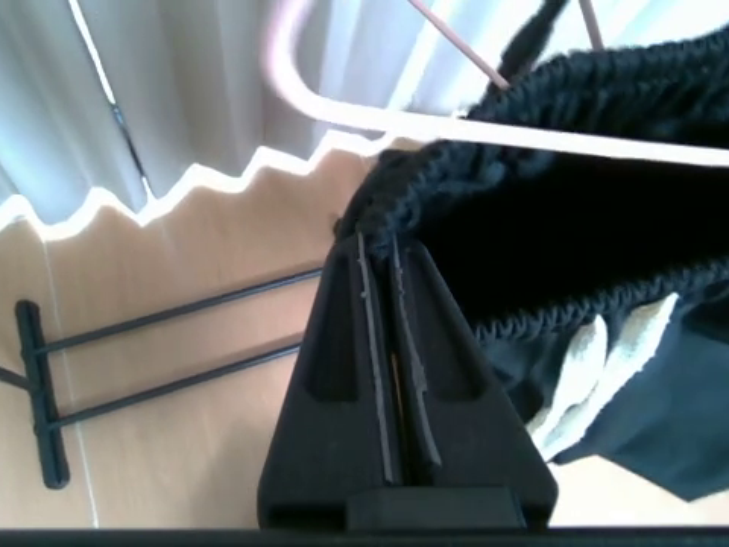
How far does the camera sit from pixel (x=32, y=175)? The camera is 984 millimeters from pixel (x=32, y=175).
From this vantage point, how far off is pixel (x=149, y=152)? Maybe 1076 millimeters.
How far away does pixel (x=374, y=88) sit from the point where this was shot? Depth: 1107 millimeters.
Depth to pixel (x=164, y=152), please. Roughly 1101 millimeters.
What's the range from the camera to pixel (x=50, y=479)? It's 976 millimeters away.
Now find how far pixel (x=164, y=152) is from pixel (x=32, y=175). Looks like 271 millimeters.
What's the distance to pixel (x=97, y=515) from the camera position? Estimated at 981 millimeters.
